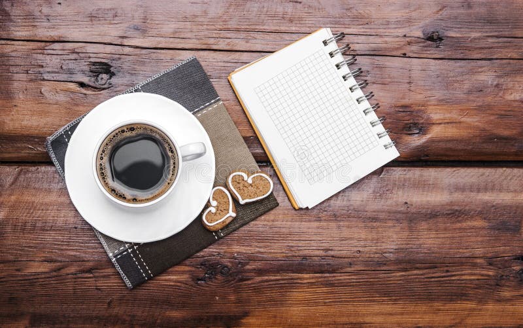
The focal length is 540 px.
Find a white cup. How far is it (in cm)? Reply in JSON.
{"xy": [180, 152], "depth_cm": 48.8}
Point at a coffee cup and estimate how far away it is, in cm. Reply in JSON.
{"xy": [140, 162], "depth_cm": 52.1}
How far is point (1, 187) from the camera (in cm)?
57.4
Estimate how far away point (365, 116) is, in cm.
59.0
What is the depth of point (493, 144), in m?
0.612
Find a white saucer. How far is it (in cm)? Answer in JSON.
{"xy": [159, 211], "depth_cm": 52.7}
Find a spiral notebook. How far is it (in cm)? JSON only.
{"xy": [314, 117], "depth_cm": 58.6}
